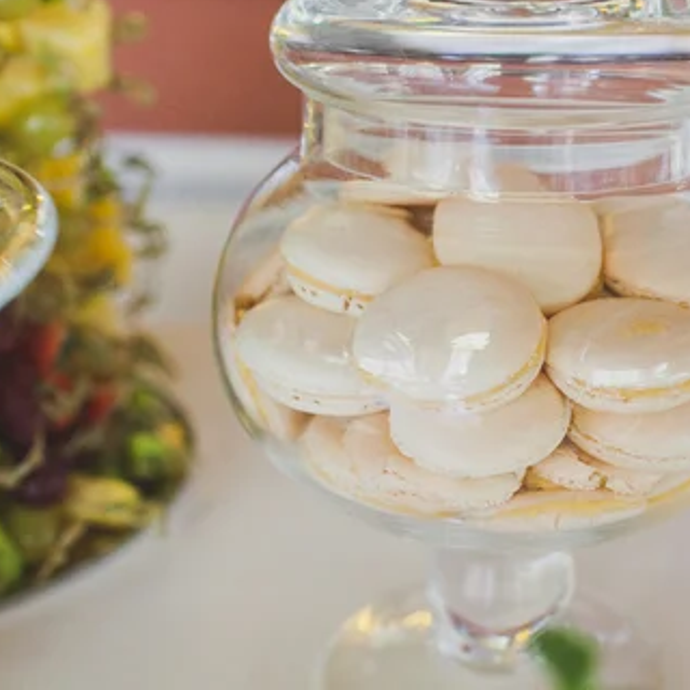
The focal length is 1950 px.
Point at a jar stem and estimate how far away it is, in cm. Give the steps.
Position in the image: (497, 602)
Edge pixels: (436, 626), (574, 572)
Size in pixels = √((574 - 436)² + (626 - 572)²) = 148 px
True size ≈ 3.7 cm
Depth = focal length · true size / size in pixels = 1950 · 3.7 / 148 = 48.8 cm
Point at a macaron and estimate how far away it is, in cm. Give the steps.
Position in the image: (391, 471)
Edge pixels: (300, 443), (505, 501)
Size in pixels = √((505 - 300)² + (501 - 443)²) = 213 px
True size ≈ 4.6 cm
Depth = focal length · true size / size in pixels = 1950 · 4.6 / 213 = 42.1 cm
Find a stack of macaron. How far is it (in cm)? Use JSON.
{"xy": [507, 352], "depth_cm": 40.6}
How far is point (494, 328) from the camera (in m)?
0.406
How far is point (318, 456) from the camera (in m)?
0.430
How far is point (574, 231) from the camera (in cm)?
42.4
